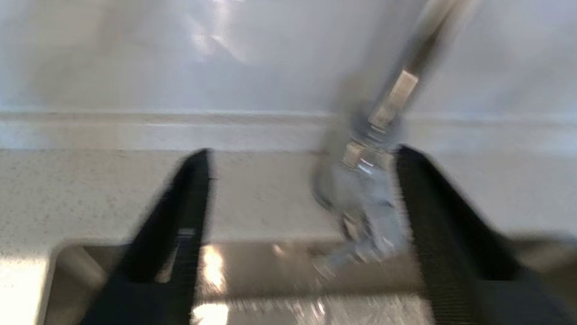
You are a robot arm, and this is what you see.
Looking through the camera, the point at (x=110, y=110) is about 38.2 cm away.
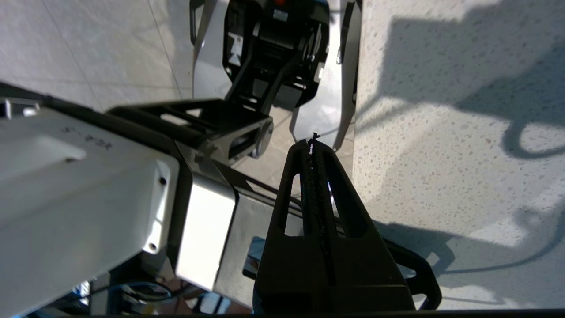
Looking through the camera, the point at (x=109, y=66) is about 146.5 cm away.
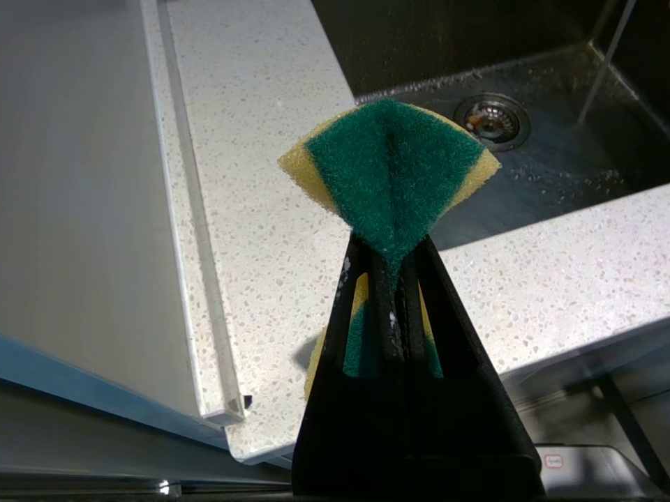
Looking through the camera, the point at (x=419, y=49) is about 62.2 cm away.
